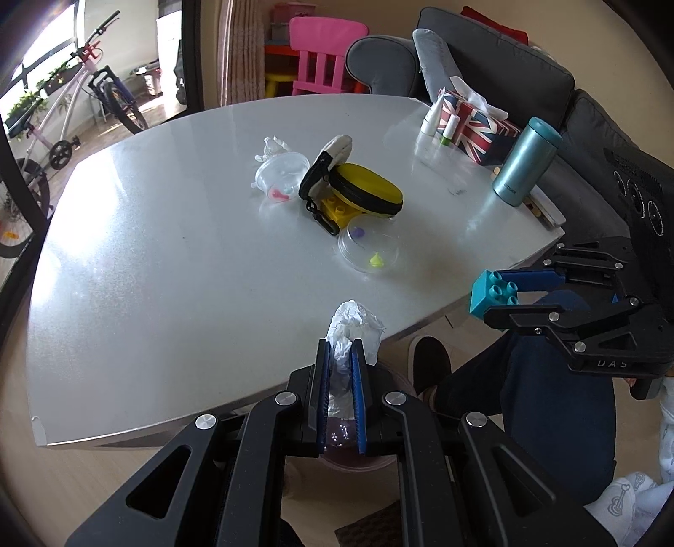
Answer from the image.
**How far from the camera would you say the spot at pixel (298, 148) is (m)? Digits only.**
0.334

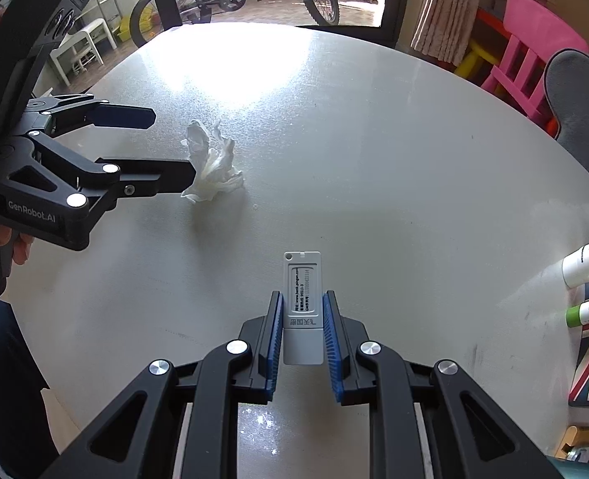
**How far from the camera would you say the spot at pixel (490, 90) is (m)? Digits only.**
0.648

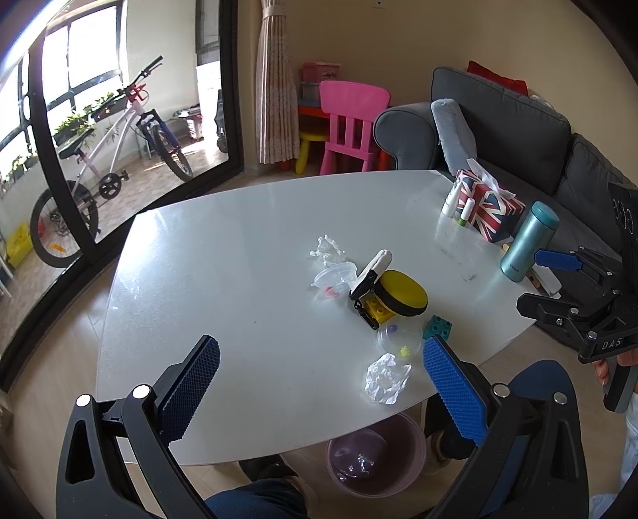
**How far from the camera would you say the spot at pixel (193, 120) is (m)? Digits only.**
1.824

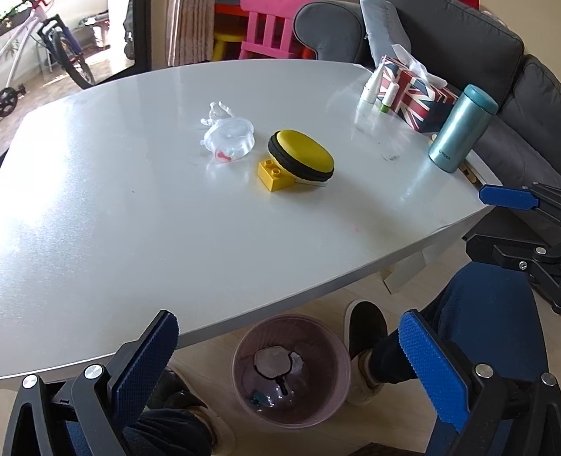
**How far from the camera would you say the spot at pixel (405, 238) is (m)? Digits only.**
0.292

